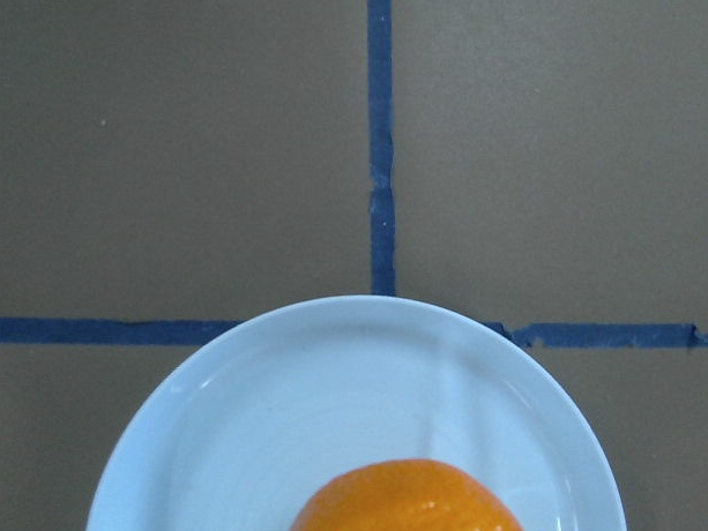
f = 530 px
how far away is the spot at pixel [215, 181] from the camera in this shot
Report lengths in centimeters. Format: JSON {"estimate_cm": 21.6}
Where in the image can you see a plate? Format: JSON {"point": [277, 398]}
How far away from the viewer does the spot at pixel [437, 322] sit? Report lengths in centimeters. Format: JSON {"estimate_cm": 19.8}
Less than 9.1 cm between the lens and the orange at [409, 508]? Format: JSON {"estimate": false}
